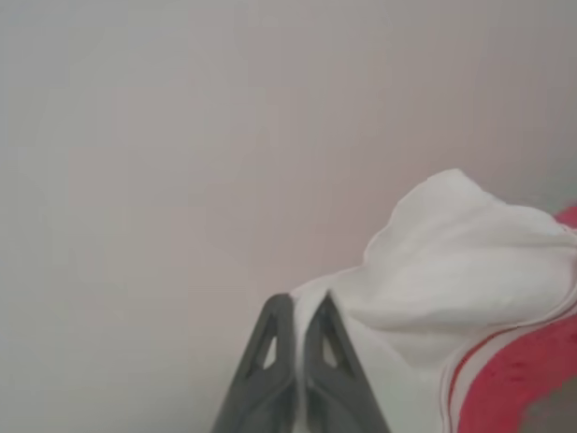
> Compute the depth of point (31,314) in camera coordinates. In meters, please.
0.338 m
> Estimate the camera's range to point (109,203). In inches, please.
12.2 in
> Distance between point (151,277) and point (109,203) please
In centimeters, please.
6.7 cm
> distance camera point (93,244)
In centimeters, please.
32.3 cm
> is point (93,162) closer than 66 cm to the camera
Yes
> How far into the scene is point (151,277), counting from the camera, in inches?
13.6 in
